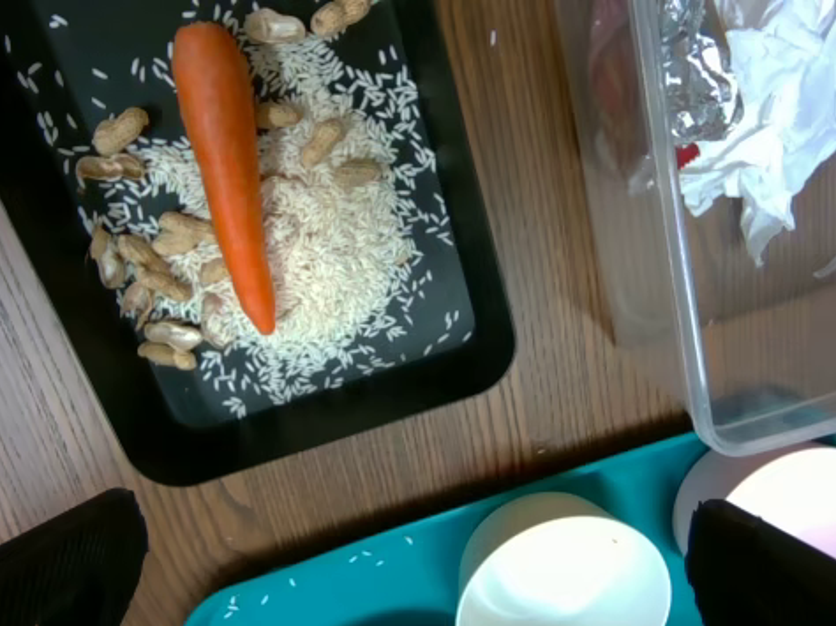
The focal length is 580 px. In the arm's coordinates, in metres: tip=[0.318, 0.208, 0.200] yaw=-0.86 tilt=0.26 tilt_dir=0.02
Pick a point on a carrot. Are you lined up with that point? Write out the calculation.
Carrot: at (210, 64)
Going straight down, the gripper lands at: (351, 286)
Gap right in the image ≈ -0.055 m
Gap up in the image ≈ 0.097 m
Image right, in the arm's axes = (cos(yaw), sin(yaw)) = (cos(-0.86), sin(-0.86)) = (0.652, -0.758)
Image up, in the arm's axes = (-sin(yaw), cos(yaw)) = (0.758, 0.652)
Move = gap right * image right + gap up * image up = -0.055 * (0.652, -0.758) + 0.097 * (0.758, 0.652) = (0.038, 0.105) m
New position = tip + move = (0.318, 0.208) + (0.038, 0.105) = (0.356, 0.313) m
Length of the move = sqrt(0.038^2 + 0.105^2) = 0.112 m
Lined up (within 0.02 m)? 0.112 >= 0.02, so no
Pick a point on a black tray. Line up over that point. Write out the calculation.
Black tray: at (182, 439)
Going straight down, the gripper lands at: (351, 286)
Gap right in the image ≈ -0.087 m
Gap up in the image ≈ -0.078 m
Image right, in the arm's axes = (cos(yaw), sin(yaw)) = (cos(-0.86), sin(-0.86)) = (0.652, -0.758)
Image up, in the arm's axes = (-sin(yaw), cos(yaw)) = (0.758, 0.652)
Move = gap right * image right + gap up * image up = -0.087 * (0.652, -0.758) + (-0.078) * (0.758, 0.652) = (-0.116, 0.015) m
New position = tip + move = (0.318, 0.208) + (-0.116, 0.015) = (0.202, 0.223) m
Length of the move = sqrt((-0.116)^2 + 0.015^2) = 0.117 m
Lined up to begin with (within 0.02 m)? 0.117 >= 0.02, so no
